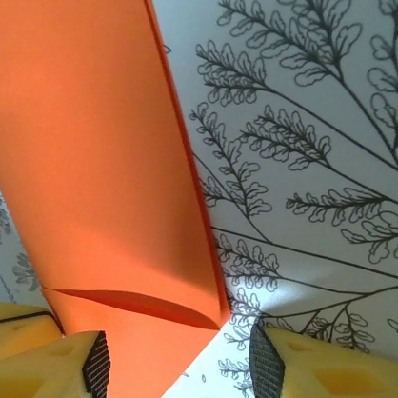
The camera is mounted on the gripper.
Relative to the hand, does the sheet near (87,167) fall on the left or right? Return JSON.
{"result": "left"}
